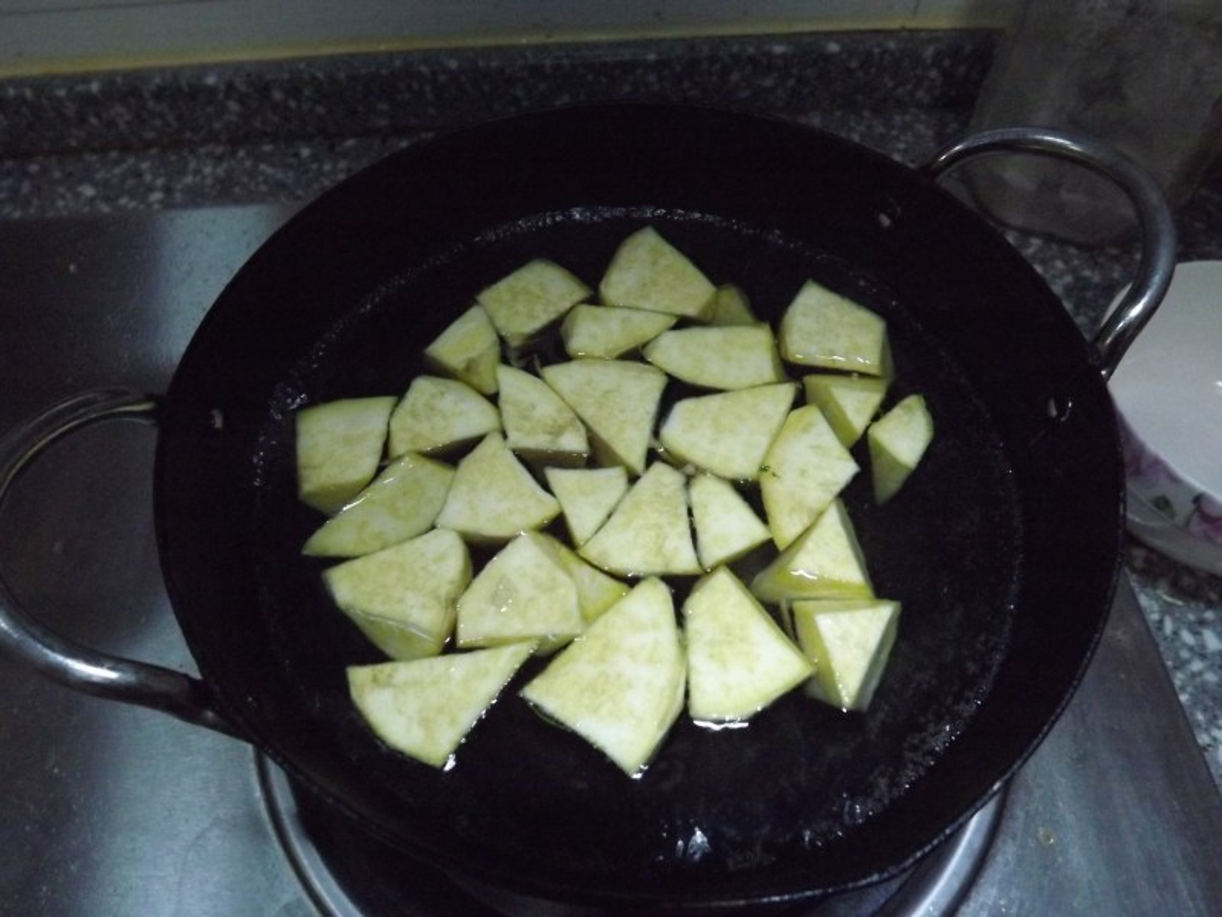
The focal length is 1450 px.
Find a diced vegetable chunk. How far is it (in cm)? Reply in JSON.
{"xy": [619, 679], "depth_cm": 46.4}
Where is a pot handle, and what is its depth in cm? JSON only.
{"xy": [1128, 182], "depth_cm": 48.0}
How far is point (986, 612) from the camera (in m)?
0.495
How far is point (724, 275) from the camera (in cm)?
57.8
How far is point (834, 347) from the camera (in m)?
0.544
